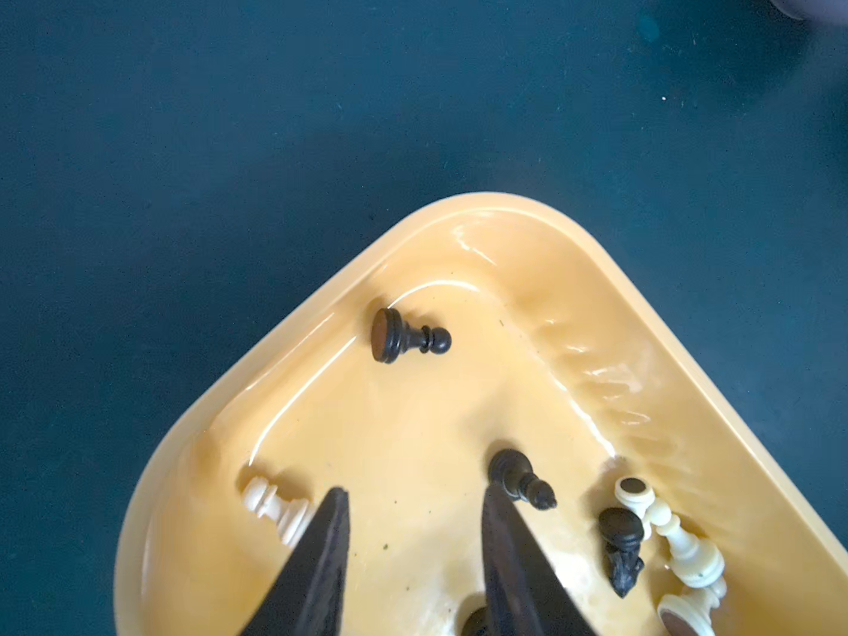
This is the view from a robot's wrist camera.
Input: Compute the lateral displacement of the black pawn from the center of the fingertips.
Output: left by 0.1 inches
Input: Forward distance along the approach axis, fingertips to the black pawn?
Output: about 2.9 inches
